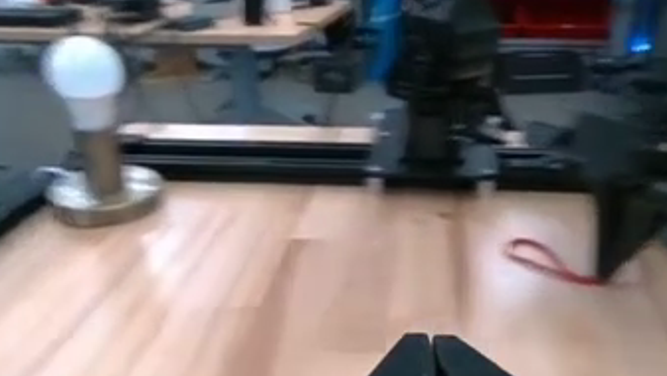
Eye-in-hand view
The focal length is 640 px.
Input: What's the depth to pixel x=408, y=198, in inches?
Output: It's about 24.1 in away.
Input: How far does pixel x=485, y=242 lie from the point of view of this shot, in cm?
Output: It's about 52.5 cm away.
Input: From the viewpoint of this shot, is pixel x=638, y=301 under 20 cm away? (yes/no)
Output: No.
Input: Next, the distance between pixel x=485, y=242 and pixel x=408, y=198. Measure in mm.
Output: Somewhere around 109 mm.
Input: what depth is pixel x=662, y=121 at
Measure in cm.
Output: Somewhere near 37.8 cm.
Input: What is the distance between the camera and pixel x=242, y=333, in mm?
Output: The depth is 425 mm.
